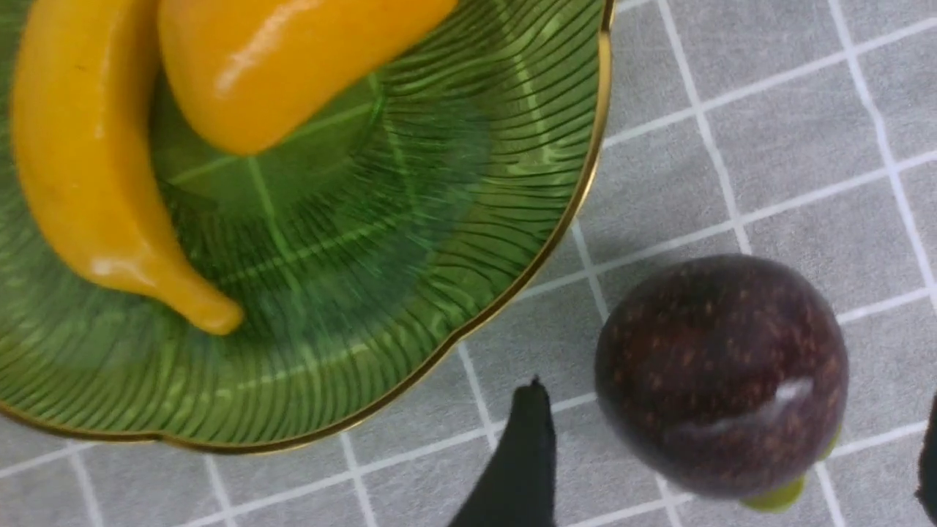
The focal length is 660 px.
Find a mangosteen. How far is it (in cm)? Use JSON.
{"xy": [721, 366], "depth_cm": 15.5}
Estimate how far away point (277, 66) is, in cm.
18.1
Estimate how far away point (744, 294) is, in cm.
15.9
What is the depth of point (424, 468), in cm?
22.5
